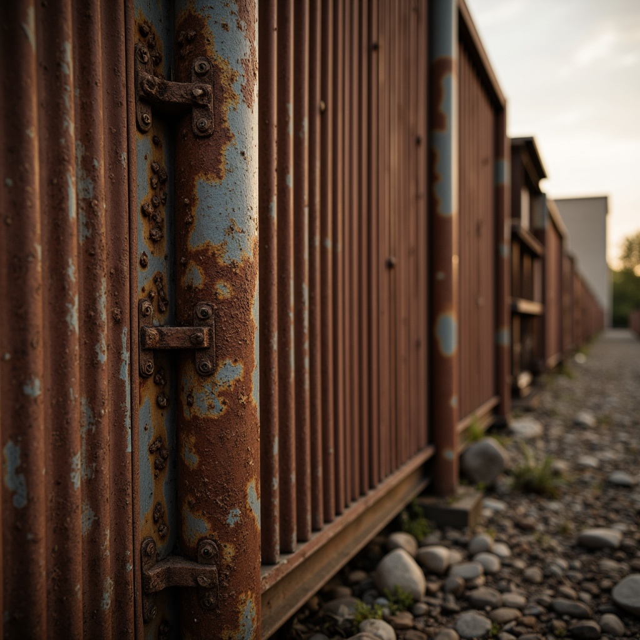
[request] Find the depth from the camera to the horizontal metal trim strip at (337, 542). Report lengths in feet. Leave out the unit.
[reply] 7.8
